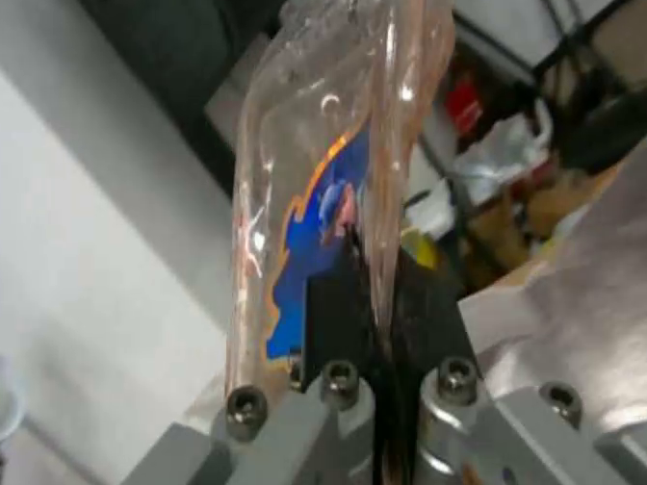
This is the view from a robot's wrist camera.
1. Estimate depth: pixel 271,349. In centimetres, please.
14.9 cm
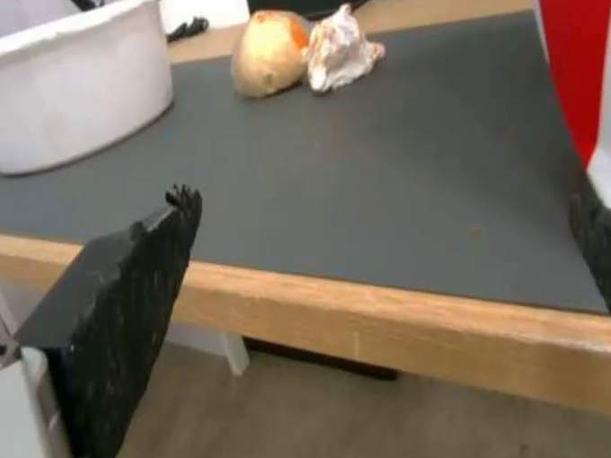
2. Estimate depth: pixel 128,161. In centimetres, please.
43.0 cm
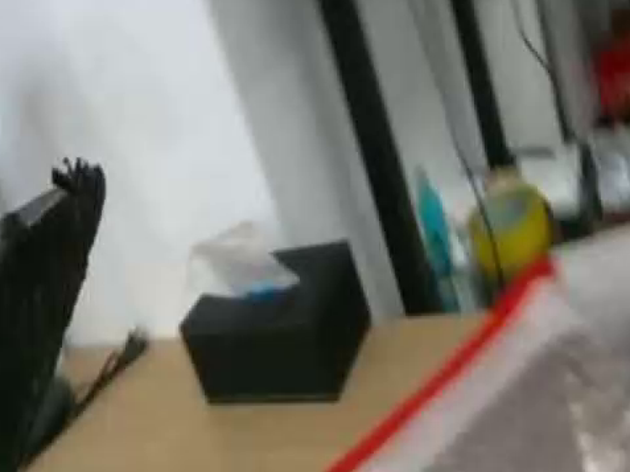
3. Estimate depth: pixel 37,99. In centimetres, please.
94.5 cm
